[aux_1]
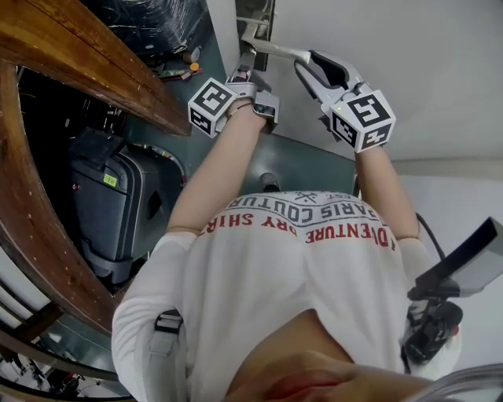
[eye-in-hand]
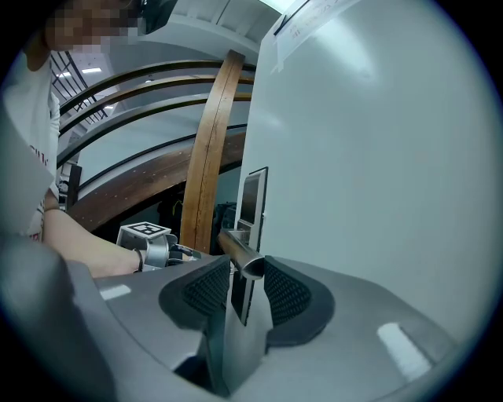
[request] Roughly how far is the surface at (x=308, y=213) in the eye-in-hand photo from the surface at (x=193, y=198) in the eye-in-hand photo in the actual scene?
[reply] 550 mm
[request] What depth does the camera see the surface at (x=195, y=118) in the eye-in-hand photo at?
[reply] 1840 mm
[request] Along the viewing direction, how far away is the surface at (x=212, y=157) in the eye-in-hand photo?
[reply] 601 mm
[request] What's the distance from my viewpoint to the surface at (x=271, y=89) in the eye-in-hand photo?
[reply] 238 mm
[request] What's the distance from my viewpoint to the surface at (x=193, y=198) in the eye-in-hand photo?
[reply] 552 mm
